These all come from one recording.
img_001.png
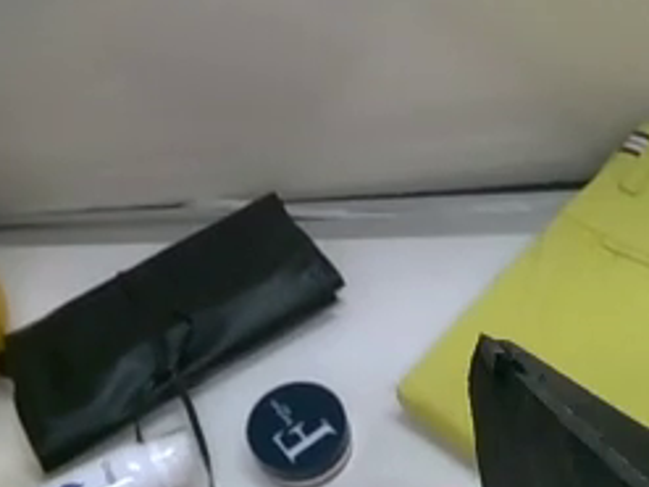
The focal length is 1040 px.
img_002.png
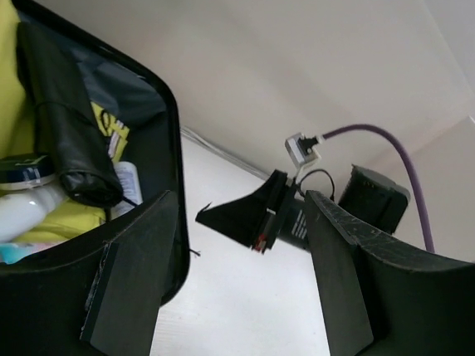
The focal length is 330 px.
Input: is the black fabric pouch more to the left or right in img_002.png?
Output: Left
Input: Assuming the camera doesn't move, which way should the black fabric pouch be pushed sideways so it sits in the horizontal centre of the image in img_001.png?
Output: Right
